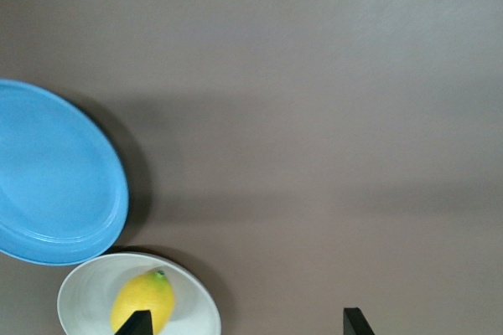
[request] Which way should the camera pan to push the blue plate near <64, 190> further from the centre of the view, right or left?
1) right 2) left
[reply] 1
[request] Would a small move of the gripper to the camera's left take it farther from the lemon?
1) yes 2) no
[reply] 2
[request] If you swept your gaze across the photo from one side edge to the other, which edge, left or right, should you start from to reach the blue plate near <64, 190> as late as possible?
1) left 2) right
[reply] 2
